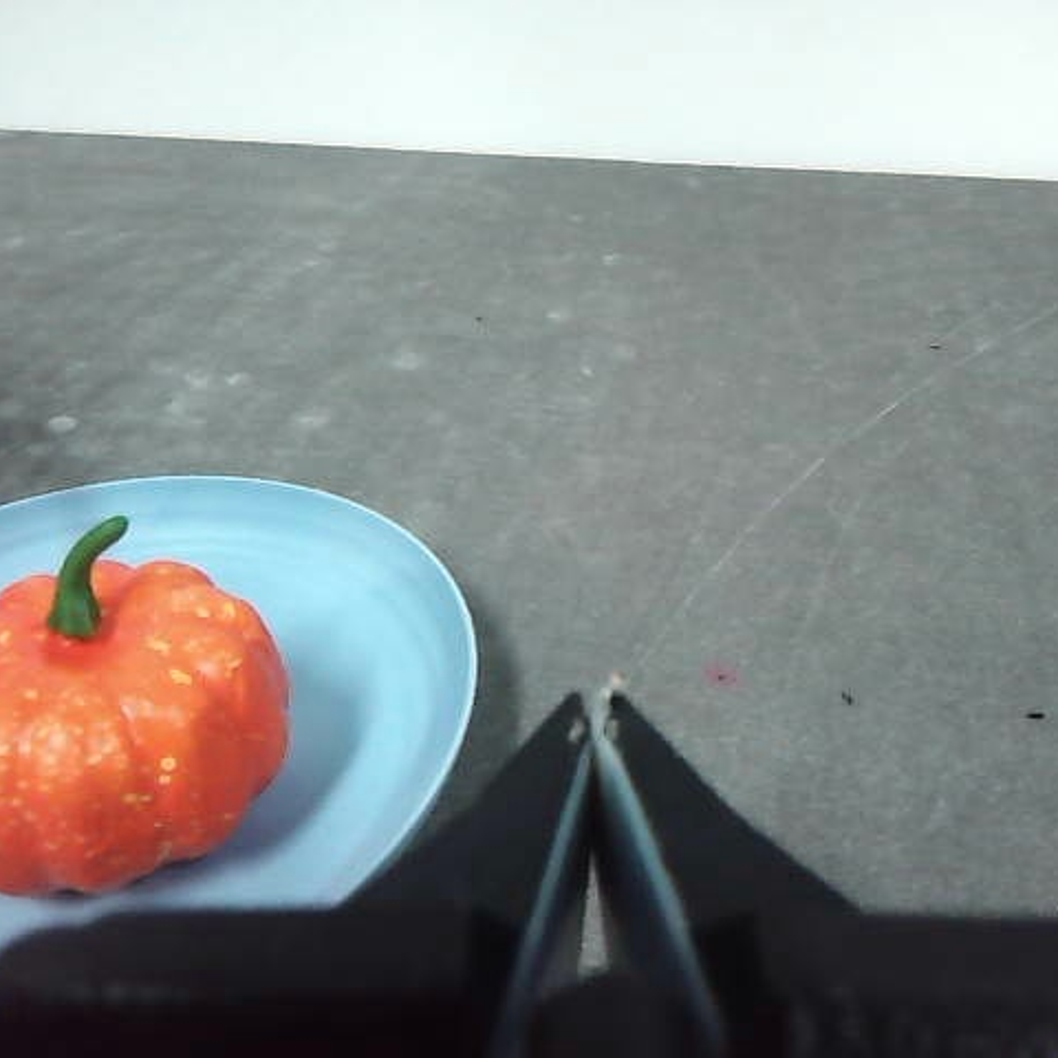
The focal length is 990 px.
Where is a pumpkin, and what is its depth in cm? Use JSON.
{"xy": [93, 721], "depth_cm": 21.1}
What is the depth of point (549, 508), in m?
0.372
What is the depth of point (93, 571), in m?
0.254
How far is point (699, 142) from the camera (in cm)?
72.6
